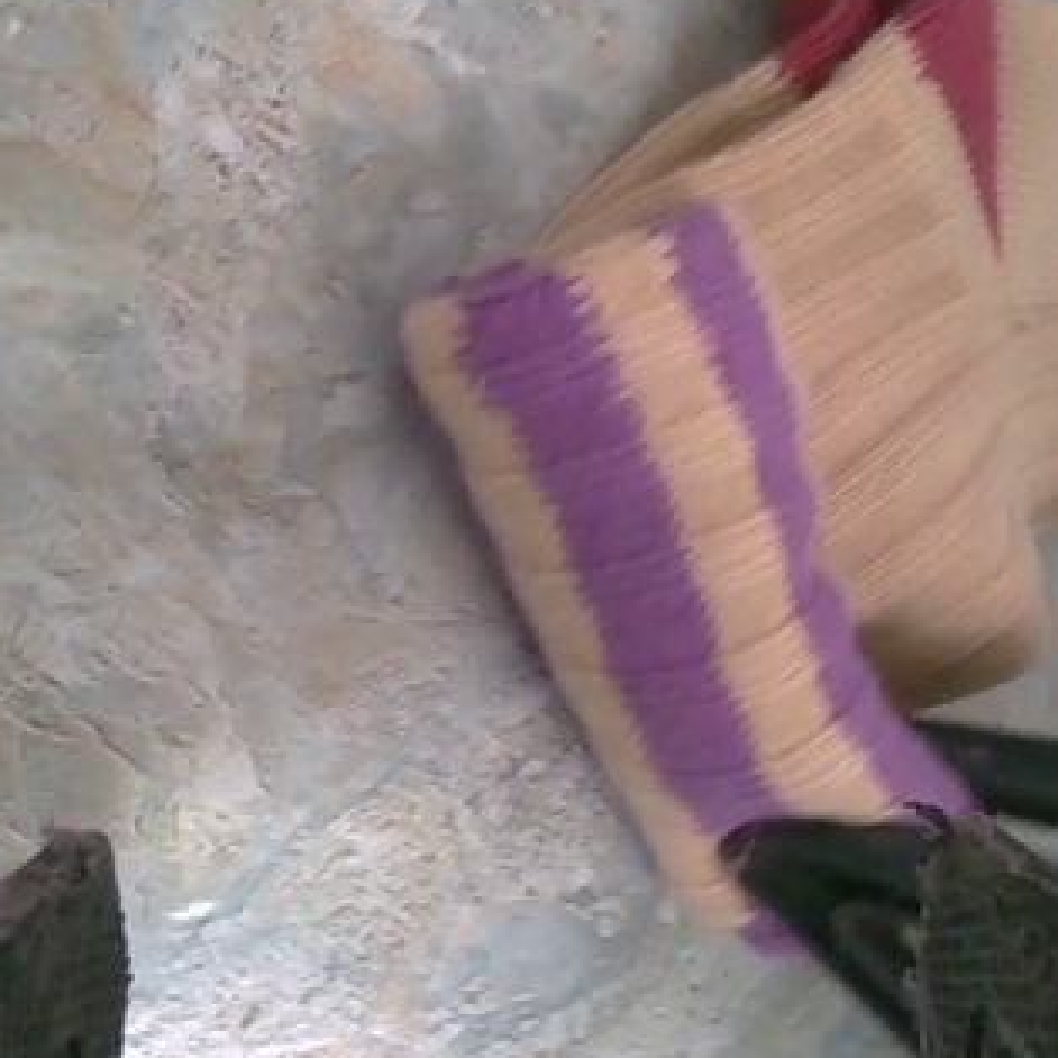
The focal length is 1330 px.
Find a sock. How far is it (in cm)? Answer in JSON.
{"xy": [604, 389], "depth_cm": 13.1}
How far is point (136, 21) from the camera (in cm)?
13.2
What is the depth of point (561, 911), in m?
0.16
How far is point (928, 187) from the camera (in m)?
0.17
